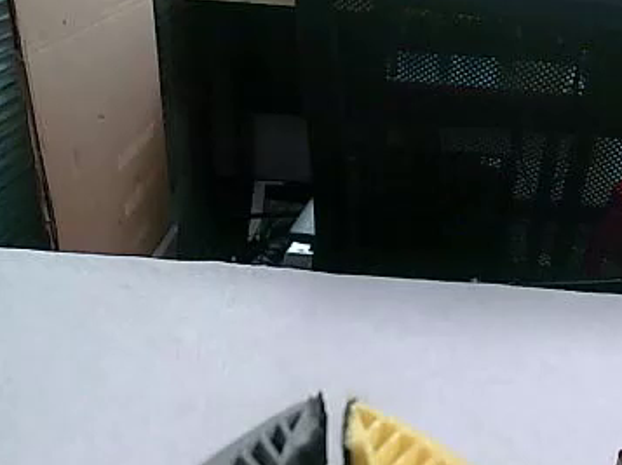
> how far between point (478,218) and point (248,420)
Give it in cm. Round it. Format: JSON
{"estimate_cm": 41}
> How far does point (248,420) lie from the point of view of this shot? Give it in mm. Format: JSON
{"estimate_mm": 437}
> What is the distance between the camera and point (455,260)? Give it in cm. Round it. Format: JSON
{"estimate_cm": 81}
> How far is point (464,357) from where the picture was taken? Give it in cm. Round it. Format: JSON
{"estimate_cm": 49}
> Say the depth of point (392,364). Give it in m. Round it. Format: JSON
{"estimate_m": 0.48}
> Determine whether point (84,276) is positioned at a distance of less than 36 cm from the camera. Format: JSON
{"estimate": false}
